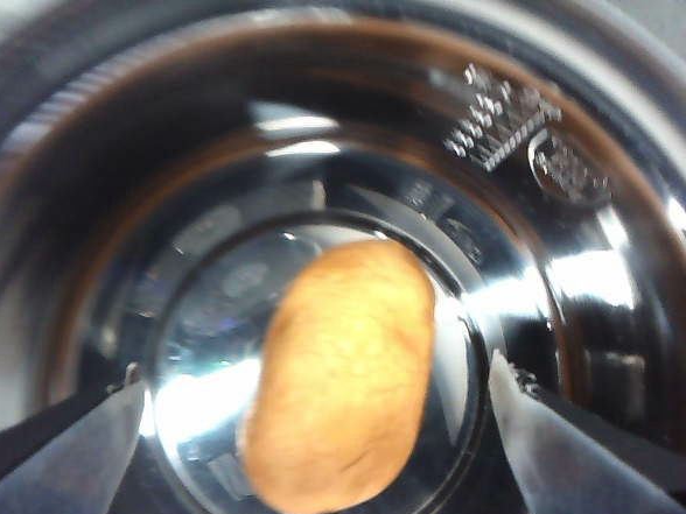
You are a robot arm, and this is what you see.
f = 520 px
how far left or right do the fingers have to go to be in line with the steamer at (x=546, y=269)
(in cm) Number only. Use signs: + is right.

+7.6

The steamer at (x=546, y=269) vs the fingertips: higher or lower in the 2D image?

higher

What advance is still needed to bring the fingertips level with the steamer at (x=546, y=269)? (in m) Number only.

0.052

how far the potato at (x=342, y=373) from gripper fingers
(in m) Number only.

0.009

